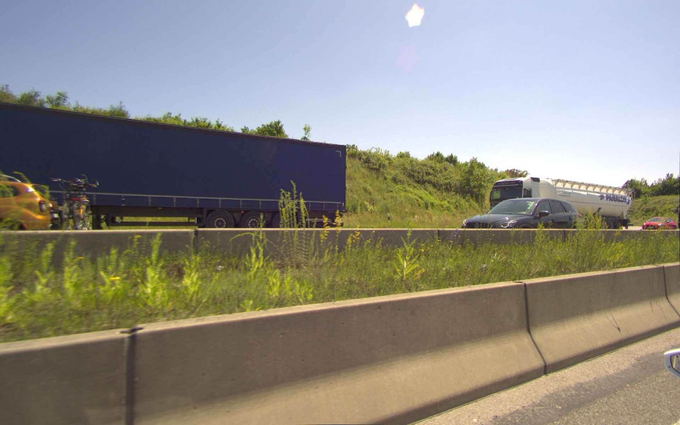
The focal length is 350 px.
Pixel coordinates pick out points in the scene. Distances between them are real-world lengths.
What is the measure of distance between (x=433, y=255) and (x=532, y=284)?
110 cm

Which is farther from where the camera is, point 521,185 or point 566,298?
point 521,185

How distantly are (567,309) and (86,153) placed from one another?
44.0 ft

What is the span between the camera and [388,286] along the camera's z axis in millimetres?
3084

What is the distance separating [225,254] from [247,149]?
1096 centimetres

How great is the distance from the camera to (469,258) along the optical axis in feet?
14.5

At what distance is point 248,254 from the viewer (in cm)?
378

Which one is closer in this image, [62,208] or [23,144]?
[62,208]

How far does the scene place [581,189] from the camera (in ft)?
86.4

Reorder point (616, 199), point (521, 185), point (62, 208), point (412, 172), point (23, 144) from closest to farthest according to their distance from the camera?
point (62, 208)
point (23, 144)
point (521, 185)
point (616, 199)
point (412, 172)

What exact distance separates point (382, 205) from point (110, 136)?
2284cm

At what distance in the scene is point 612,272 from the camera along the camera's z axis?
462 cm

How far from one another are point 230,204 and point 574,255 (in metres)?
11.5

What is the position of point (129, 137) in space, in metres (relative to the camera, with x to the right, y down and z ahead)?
(-7.30, -2.54, 11.91)

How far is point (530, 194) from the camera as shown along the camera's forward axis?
75.5ft

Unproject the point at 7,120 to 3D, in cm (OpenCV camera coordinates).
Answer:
(-993, -270, 1036)

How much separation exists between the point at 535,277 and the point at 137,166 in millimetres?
12551

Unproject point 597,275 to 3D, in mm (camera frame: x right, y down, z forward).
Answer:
(3229, 735, 4421)

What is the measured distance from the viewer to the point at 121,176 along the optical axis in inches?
463

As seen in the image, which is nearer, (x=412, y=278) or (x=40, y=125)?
(x=412, y=278)

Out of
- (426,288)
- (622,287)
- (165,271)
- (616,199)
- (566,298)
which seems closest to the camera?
(165,271)

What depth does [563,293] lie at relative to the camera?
4026 millimetres

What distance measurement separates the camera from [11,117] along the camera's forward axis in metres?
10.4
